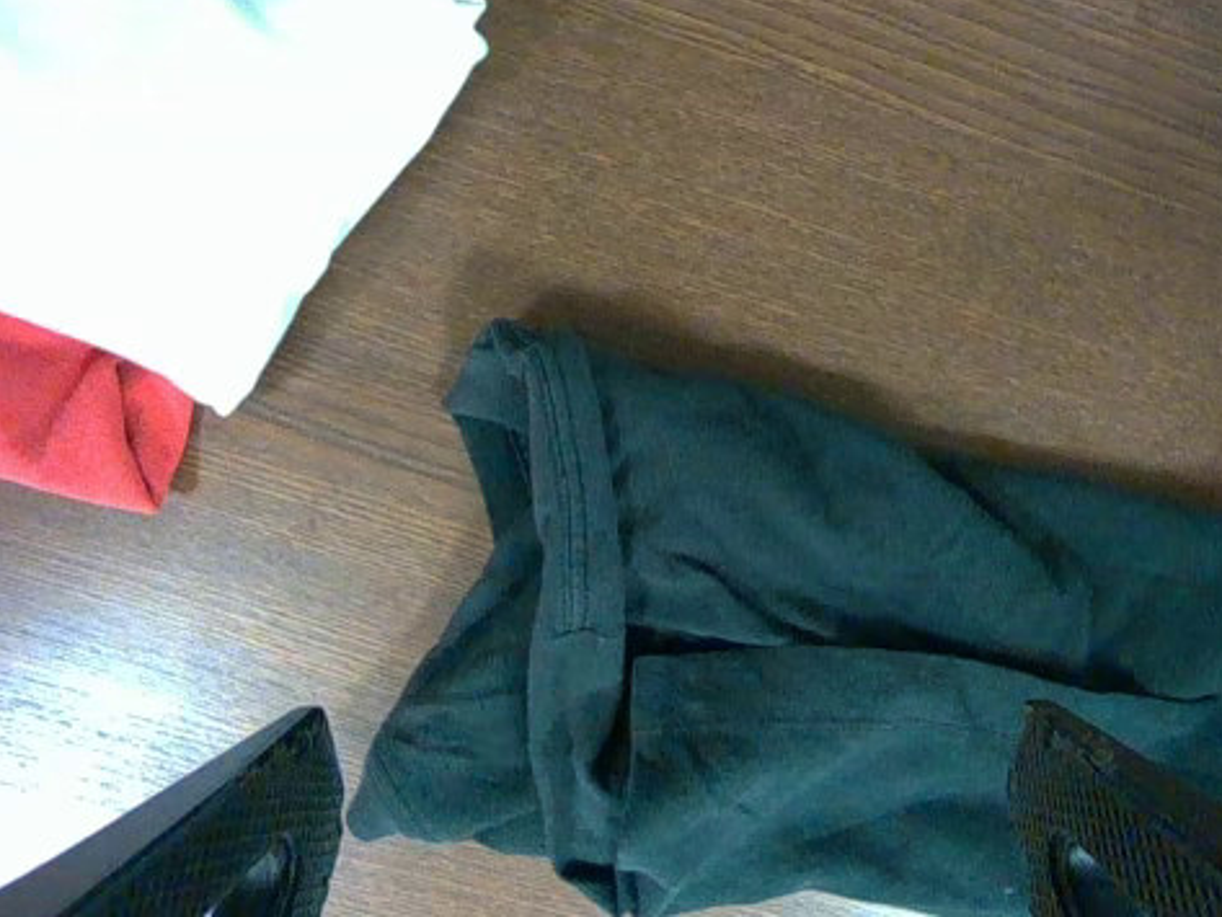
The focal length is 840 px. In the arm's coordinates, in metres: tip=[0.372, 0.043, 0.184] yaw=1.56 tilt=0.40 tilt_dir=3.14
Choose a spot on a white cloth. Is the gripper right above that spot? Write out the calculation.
White cloth: pixel (130, 143)
Where the gripper would land: (679, 532)
Offset right in the image ≈ -0.144 m
Offset up in the image ≈ 0.106 m
Image right, in the arm's axes = (cos(yaw), sin(yaw)) = (cos(1.56), sin(1.56)) = (0.011, 1.000)
Image up, in the arm's axes = (-sin(yaw), cos(yaw)) = (-1.000, 0.011)
Move = offset right × image right + offset up × image up = -0.144 × (0.011, 1.000) + 0.106 × (-1.000, 0.011) = (-0.108, -0.143) m
Target = tip + move = (0.372, 0.043) + (-0.108, -0.143) = (0.264, -0.100) m
Length of the move = √((-0.108)² + (-0.143)²) = 0.179 m
Lined up (within 0.02 m)? 0.179 ≥ 0.02, so no
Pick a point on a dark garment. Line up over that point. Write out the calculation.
Dark garment: pixel (773, 616)
Where the gripper would land: (679, 532)
Offset right in the image ≈ 0.030 m
Offset up in the image ≈ -0.027 m
Image right, in the arm's axes = (cos(yaw), sin(yaw)) = (cos(1.56), sin(1.56)) = (0.011, 1.000)
Image up, in the arm's axes = (-sin(yaw), cos(yaw)) = (-1.000, 0.011)
Move = offset right × image right + offset up × image up = 0.030 × (0.011, 1.000) + (-0.027) × (-1.000, 0.011) = (0.027, 0.030) m
Target = tip + move = (0.372, 0.043) + (0.027, 0.030) = (0.399, 0.073) m
Length of the move = √(0.027² + 0.030²) = 0.040 m
Already lined up (within 0.02 m)? 0.040 ≥ 0.02, so no
